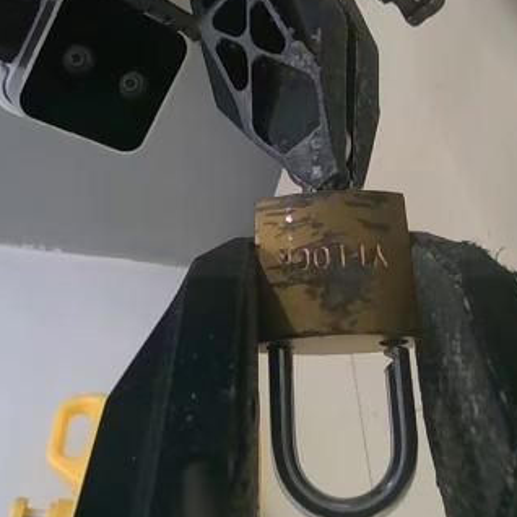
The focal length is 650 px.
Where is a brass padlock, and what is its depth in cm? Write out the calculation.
Pixel: (335, 262)
Edges: (263, 274), (409, 269)
Apparent size = √((409 - 263)² + (274 - 269)²) = 146 px
Actual size ≈ 2.1 cm
Distance from the camera = focal length × actual size / apparent size = 650 × 2.1 / 146 = 9.3 cm
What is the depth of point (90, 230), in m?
0.813
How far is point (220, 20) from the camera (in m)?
0.127
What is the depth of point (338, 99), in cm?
10.8
